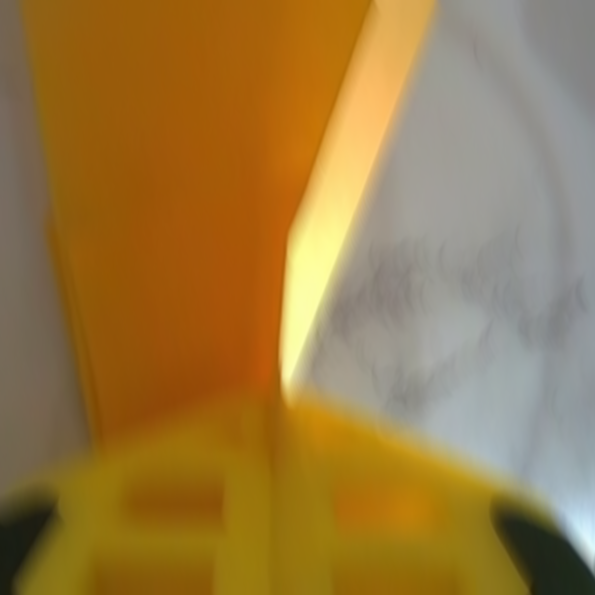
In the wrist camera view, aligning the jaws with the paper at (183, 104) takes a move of 0.012 m to the left and 0.043 m up.
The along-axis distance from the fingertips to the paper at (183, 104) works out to 0.013 m.
